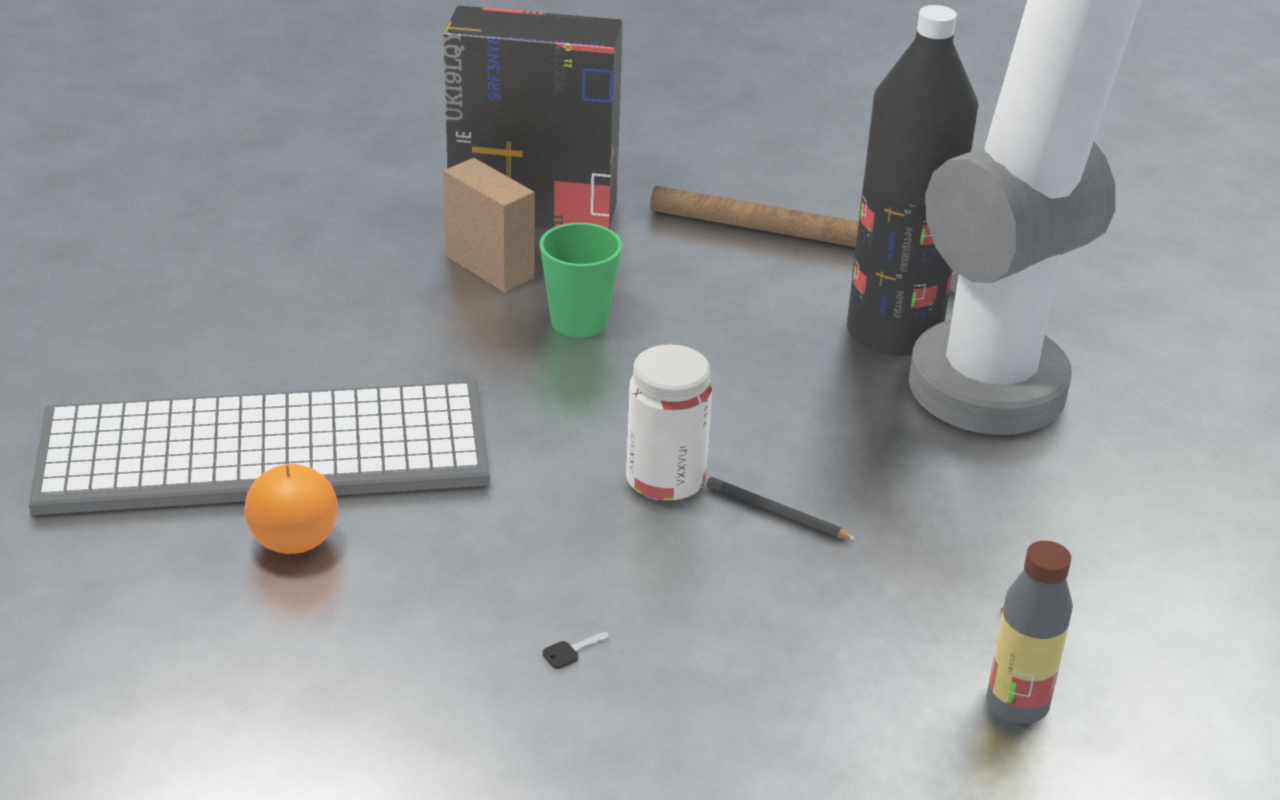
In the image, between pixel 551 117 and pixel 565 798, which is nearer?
pixel 565 798

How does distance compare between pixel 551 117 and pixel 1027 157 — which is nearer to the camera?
pixel 1027 157

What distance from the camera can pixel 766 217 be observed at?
1863mm

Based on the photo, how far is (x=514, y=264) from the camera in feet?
5.797

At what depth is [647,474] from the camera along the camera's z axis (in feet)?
4.984

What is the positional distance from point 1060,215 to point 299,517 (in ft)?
2.097

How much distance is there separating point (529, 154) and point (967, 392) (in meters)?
0.491

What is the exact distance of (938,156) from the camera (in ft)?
5.237

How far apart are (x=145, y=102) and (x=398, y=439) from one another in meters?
0.686

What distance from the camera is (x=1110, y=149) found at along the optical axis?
80.36 inches

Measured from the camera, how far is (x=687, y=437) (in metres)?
1.496

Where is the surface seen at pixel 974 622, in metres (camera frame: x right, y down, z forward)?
(0.250, 0.167, 1.435)

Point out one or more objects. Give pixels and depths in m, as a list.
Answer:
- jar (669, 422): 1.484 m
- box (489, 224): 1.748 m

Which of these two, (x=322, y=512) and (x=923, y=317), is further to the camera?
(x=923, y=317)

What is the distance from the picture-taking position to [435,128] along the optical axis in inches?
79.76

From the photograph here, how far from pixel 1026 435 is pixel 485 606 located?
50.0cm

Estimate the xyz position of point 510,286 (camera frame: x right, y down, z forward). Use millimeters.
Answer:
(-120, -105, 1777)

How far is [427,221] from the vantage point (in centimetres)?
187.3
